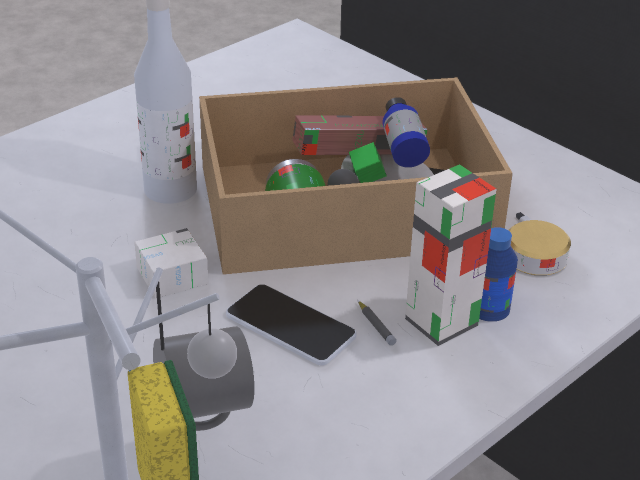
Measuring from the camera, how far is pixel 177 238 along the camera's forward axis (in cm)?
148.2

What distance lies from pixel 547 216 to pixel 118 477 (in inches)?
31.28

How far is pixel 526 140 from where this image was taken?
1.778 metres

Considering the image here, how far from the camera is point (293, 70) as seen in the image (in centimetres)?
194.7

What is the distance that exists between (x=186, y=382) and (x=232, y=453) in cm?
15.1

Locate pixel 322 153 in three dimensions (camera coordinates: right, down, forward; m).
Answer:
(0.003, -0.121, 1.601)

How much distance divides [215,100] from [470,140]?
36.6cm

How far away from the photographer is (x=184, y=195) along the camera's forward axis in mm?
1622

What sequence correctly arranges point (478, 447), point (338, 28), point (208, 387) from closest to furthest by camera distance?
point (208, 387), point (478, 447), point (338, 28)

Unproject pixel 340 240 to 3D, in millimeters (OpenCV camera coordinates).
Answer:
(27, 1, 1495)

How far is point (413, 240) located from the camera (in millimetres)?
1352

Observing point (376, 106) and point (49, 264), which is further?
point (376, 106)

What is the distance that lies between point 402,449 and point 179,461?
51.4 centimetres

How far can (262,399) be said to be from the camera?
4.295 ft

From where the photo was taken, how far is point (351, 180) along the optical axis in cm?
153.8

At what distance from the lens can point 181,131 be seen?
1.561 m

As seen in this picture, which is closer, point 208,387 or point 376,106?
point 208,387

